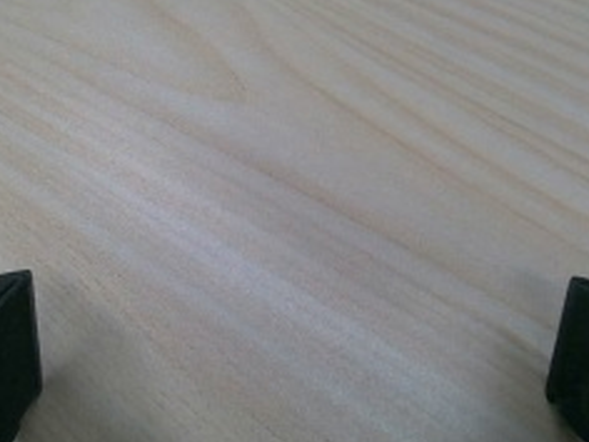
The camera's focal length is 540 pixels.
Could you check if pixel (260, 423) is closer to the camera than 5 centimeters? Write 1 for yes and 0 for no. 0
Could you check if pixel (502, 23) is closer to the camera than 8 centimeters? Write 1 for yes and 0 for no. 0
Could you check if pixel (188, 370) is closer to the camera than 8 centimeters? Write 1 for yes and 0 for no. 0
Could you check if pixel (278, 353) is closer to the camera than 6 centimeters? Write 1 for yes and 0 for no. 0
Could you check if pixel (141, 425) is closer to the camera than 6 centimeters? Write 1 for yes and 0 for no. 0
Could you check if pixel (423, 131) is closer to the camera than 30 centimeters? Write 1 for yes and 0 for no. 1
